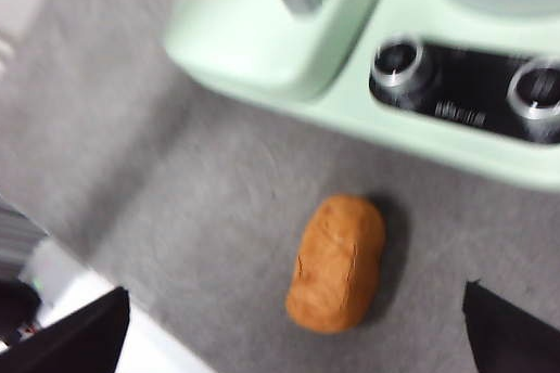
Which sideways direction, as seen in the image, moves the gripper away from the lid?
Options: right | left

right

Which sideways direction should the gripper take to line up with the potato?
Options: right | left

right

